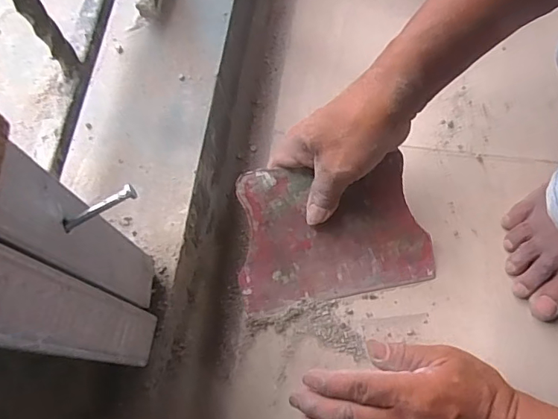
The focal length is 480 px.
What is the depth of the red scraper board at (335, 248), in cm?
41.2
